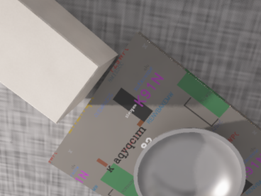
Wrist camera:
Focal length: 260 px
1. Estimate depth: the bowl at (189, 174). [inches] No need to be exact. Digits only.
8
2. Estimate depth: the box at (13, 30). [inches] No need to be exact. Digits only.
6
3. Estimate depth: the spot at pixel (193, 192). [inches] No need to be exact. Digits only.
8
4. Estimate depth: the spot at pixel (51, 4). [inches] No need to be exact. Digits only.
8
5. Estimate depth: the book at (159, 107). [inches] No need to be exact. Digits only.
8
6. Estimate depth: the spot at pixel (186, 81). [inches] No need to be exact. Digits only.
8
